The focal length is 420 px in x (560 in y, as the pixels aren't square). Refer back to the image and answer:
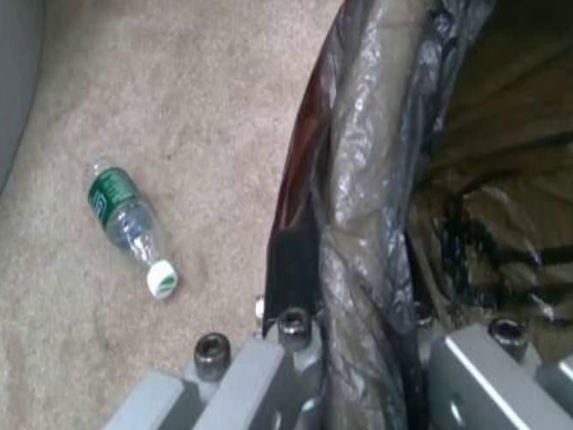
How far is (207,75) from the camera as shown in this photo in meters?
0.730

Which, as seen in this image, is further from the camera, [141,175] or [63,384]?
[141,175]

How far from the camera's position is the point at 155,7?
850 mm

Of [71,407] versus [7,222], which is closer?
[71,407]

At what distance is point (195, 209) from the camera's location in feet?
1.992

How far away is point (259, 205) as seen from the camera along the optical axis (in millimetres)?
581

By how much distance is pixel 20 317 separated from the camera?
571 millimetres

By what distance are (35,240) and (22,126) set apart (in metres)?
0.192

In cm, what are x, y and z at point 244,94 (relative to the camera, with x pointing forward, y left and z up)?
(69.5, 6.9, 14.9)

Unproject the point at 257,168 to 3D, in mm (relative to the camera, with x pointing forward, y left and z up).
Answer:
(614, 42, 50)

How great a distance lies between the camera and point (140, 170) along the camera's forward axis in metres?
0.655

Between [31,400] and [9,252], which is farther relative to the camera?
[9,252]

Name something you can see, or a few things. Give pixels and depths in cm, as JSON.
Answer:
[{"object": "small green-labelled bottle", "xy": [131, 225], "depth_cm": 55.1}]

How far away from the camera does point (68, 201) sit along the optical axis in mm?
653

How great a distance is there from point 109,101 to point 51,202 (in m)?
0.166

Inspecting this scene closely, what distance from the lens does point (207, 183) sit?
624 millimetres

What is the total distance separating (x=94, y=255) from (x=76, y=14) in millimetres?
475

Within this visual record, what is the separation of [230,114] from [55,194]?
0.286 metres
